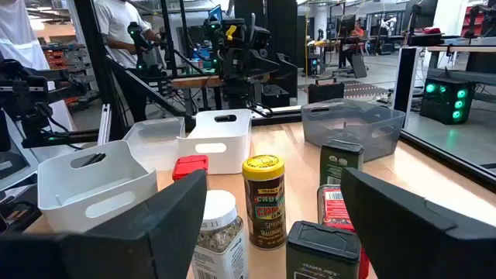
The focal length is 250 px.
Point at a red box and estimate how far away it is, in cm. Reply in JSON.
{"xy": [188, 163], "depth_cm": 36.3}
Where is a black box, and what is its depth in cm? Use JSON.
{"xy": [322, 248], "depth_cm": 20.0}
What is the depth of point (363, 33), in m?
4.691
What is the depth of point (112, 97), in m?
0.719
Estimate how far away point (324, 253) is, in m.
0.198
